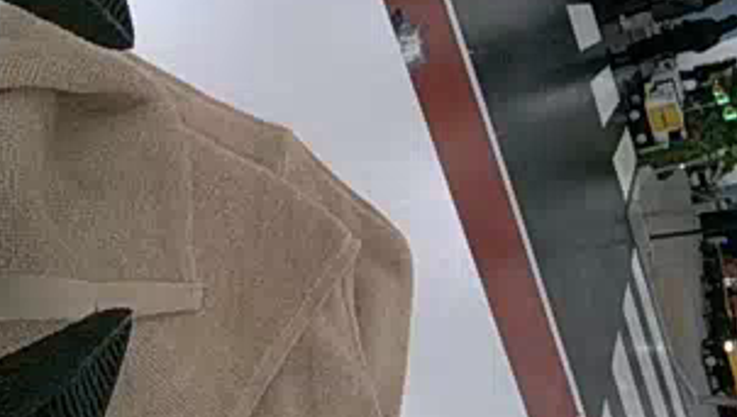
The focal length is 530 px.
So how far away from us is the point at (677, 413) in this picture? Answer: 6.00 m
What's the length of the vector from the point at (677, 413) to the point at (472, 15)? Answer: 5.12 m
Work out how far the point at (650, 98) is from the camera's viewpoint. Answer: 8.20 m
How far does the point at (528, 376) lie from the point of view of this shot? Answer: 2.92 m
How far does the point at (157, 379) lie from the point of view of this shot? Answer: 0.28 m
